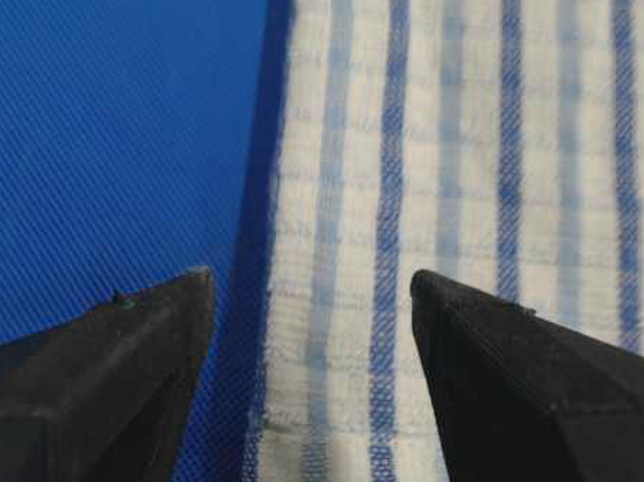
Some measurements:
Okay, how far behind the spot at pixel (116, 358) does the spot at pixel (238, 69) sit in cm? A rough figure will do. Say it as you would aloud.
Nine centimetres.
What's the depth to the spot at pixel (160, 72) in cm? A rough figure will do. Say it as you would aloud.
Twenty centimetres.
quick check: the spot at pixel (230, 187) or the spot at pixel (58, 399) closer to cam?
The spot at pixel (58, 399).
